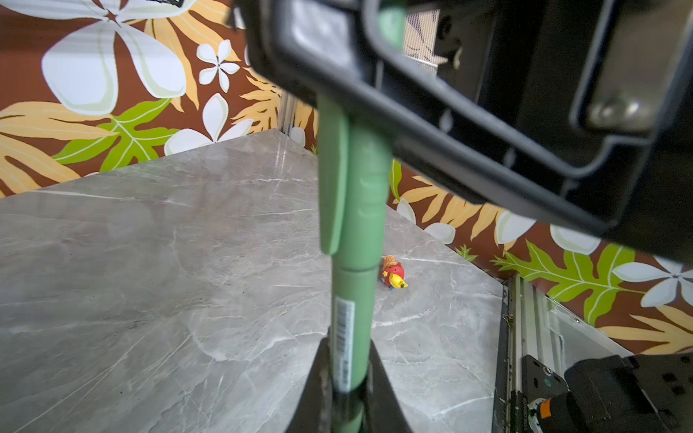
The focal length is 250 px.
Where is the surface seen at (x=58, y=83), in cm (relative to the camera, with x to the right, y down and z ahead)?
(-39.4, -17.0, 33.2)

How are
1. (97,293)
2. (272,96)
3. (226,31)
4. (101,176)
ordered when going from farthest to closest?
(272,96) > (226,31) > (101,176) > (97,293)

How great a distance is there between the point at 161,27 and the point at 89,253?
0.340 metres

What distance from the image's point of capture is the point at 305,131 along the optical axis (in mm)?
747

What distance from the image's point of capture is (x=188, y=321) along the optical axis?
1.014 feet

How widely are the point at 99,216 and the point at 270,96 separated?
0.458m

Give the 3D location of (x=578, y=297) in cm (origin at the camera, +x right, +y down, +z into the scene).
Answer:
(50.4, 16.5, 54.0)

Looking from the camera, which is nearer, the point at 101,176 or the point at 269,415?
the point at 269,415

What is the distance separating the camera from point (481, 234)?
59.5 cm

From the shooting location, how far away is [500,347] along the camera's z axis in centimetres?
43.5

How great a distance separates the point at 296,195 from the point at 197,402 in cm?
36.4

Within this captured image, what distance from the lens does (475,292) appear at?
1.672 ft

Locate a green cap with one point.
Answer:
[361, 188]

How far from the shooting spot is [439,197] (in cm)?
61.0

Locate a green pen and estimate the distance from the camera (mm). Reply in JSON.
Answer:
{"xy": [352, 312], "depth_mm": 67}

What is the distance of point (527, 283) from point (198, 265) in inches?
26.97

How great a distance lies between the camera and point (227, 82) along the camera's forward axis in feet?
1.763

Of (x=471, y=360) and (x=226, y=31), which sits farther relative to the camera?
(x=226, y=31)

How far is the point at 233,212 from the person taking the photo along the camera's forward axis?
453 mm
